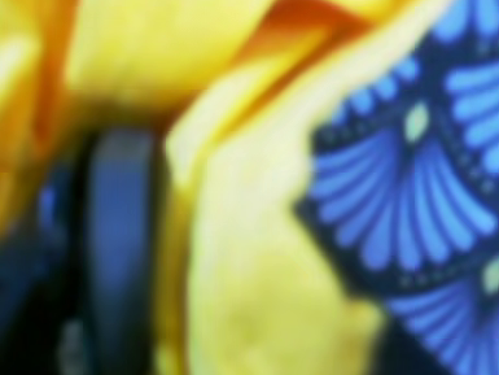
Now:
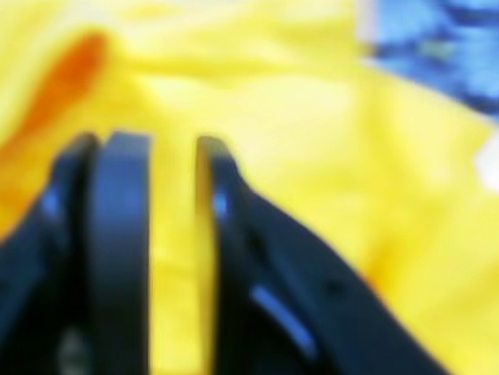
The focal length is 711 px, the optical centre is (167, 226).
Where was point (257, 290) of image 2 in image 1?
on the gripper
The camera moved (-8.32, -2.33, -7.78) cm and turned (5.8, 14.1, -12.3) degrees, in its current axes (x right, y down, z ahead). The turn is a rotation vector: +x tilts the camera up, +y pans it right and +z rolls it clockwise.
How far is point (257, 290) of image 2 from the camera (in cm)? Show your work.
Match in image 1: it moves with the camera, so can't triangulate
Depth ≈ 8.8 cm
